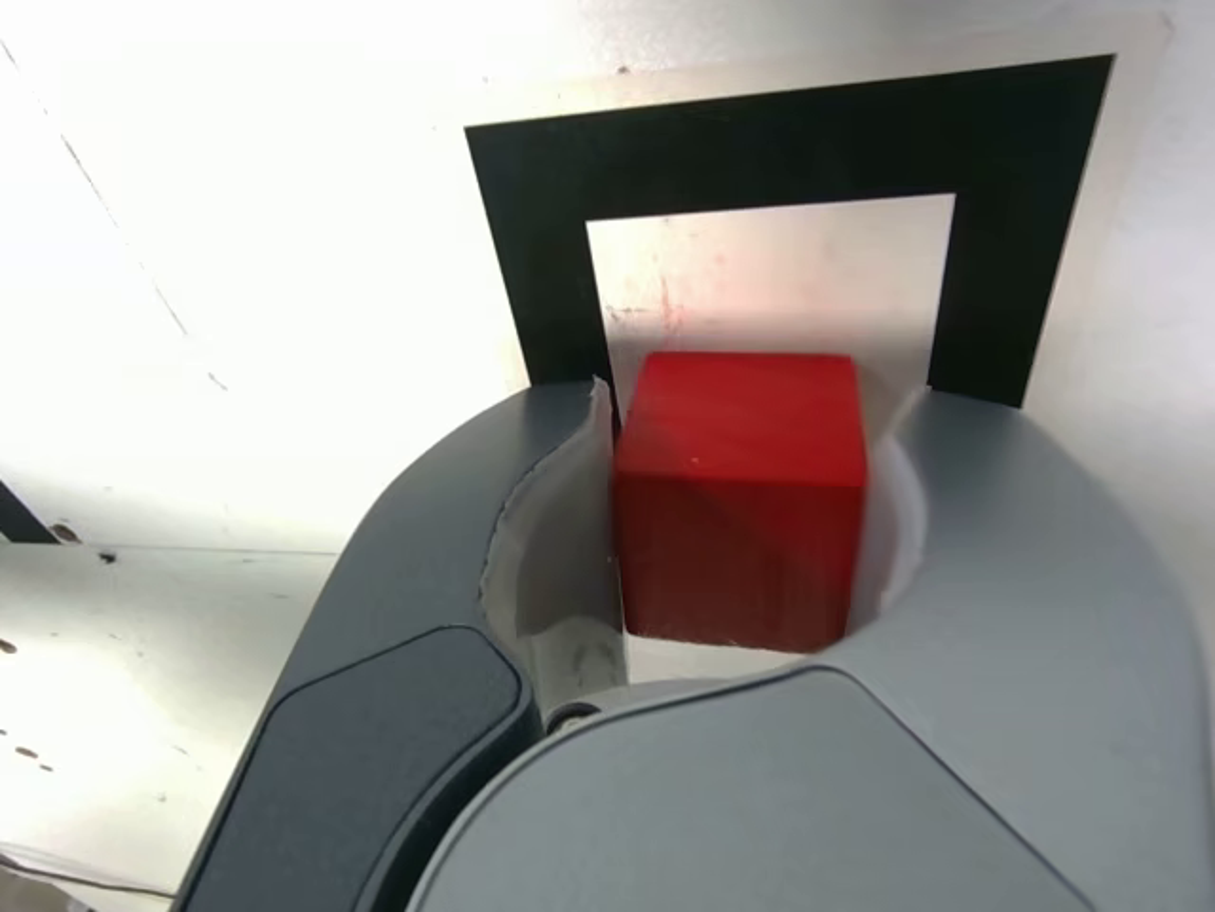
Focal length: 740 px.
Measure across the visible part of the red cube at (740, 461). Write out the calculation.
Real span ≈ 5.3 cm
Endpoints: (733, 643), (745, 354)
Span in pixels = √((745 − 733)² + (643 − 354)²) = 289 px
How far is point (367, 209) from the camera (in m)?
0.137
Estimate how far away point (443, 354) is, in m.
0.156
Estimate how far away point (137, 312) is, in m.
0.163
